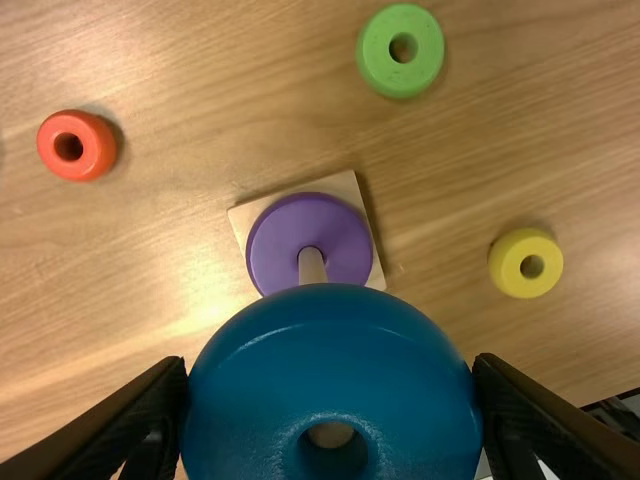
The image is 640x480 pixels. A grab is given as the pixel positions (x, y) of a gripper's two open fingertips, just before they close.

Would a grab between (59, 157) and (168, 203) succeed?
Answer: No

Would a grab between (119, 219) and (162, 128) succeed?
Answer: No

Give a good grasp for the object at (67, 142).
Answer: [[77, 92], [90, 197]]

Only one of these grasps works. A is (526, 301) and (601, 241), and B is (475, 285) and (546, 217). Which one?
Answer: B

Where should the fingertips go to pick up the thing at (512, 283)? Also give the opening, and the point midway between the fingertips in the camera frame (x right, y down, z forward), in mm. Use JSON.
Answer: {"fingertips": [[492, 301], [546, 216]], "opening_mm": 71, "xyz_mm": [139, 16, 278]}

